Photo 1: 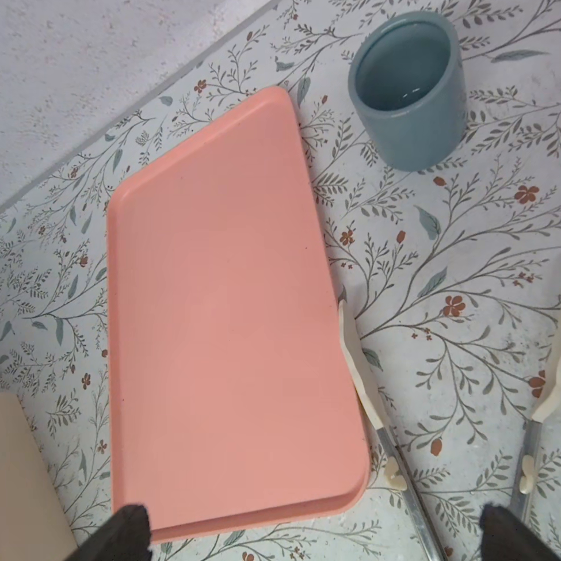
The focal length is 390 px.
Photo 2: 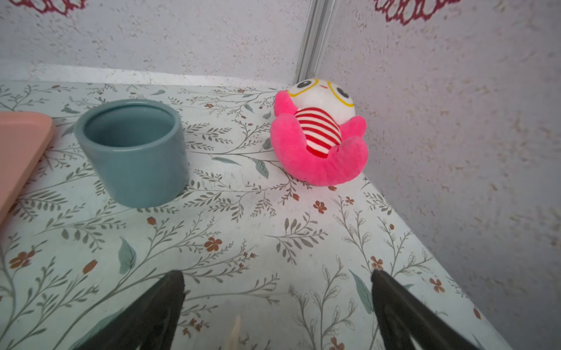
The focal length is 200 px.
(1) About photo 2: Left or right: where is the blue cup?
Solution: Left.
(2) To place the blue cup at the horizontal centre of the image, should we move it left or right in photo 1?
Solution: Left.
